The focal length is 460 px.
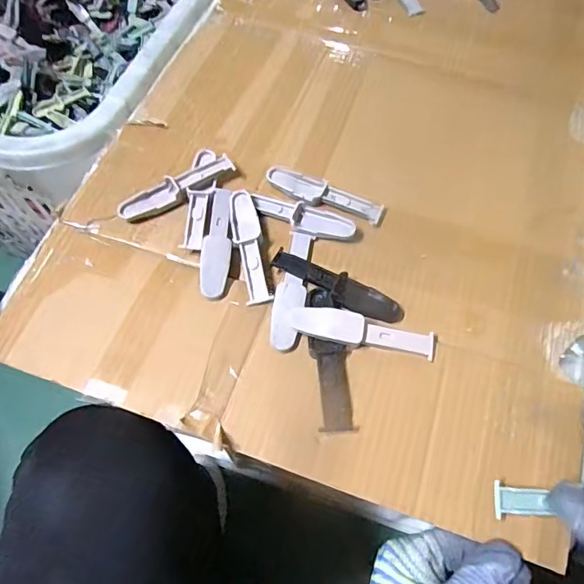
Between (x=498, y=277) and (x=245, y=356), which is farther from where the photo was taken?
(x=498, y=277)

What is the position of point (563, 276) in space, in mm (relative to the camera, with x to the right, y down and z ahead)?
(216, -13, 365)

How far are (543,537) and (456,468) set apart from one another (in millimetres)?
64

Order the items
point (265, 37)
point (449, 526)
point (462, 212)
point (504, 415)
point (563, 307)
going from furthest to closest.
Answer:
point (265, 37) → point (462, 212) → point (563, 307) → point (504, 415) → point (449, 526)

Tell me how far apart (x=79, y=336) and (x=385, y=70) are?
1.316 ft

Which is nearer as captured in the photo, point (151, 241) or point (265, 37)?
point (151, 241)

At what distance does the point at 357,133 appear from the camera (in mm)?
450

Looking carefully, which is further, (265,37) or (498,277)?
(265,37)

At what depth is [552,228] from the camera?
390 millimetres

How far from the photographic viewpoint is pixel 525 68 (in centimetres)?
49.3

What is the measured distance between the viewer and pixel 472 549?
27.9 cm

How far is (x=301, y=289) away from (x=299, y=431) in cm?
10.3

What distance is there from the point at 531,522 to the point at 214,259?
278 millimetres

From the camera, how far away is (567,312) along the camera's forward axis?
35.1cm

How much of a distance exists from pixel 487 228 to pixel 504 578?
10.14 inches

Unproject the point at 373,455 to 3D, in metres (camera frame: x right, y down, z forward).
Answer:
(0.053, 0.107, 0.300)

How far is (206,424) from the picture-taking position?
30.6 cm

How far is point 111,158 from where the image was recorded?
413mm

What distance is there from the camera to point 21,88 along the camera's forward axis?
31.80 inches

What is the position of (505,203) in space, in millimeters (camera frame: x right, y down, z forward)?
(190, -79, 410)

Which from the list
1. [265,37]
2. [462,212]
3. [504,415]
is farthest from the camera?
[265,37]

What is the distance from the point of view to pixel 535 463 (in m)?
0.30

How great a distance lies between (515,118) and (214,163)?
305mm
